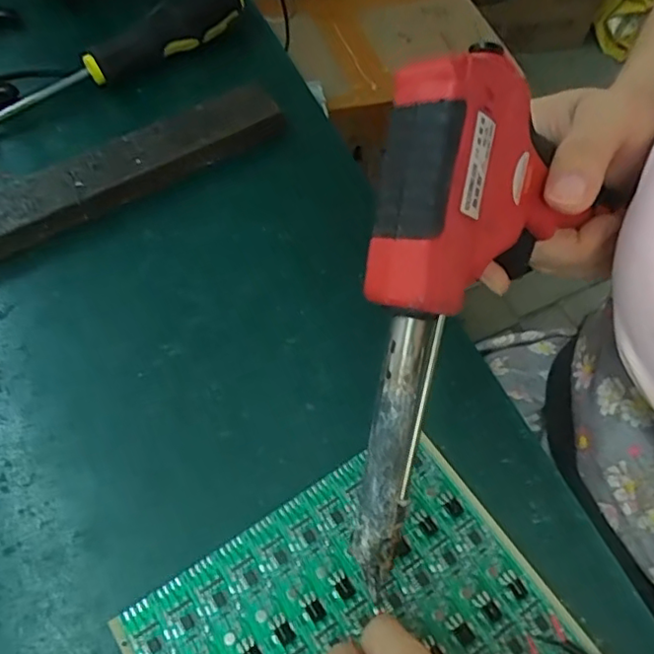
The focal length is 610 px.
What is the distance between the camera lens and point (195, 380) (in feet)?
0.912

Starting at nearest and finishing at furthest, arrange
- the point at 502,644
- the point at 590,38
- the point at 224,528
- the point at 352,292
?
the point at 502,644 < the point at 224,528 < the point at 352,292 < the point at 590,38

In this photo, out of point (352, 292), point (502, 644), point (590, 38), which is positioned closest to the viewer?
point (502, 644)

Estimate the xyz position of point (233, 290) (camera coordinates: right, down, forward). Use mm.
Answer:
(-46, -18, 305)

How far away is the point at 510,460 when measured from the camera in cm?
25.8

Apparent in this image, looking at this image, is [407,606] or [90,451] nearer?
[407,606]

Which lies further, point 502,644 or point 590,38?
point 590,38

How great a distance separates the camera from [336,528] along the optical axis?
243mm

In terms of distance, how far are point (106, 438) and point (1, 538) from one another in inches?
2.10

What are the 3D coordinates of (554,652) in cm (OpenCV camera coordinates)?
(8.3, 11.9, 22.0)

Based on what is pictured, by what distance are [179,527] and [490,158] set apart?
0.595 feet

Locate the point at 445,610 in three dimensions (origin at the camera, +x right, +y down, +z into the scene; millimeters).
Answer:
(45, 107, 228)

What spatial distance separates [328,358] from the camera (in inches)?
11.03

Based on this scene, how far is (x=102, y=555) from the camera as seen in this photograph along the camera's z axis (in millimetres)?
238

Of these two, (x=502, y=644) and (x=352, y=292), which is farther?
(x=352, y=292)

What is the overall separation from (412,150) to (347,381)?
0.114m

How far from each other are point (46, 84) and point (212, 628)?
312 mm

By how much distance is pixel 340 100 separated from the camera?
78.7 cm

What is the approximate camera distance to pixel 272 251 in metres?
0.314

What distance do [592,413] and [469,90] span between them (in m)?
0.192

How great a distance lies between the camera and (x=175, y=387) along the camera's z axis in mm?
277

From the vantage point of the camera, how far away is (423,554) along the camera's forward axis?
0.238 m

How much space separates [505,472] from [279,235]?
159 mm
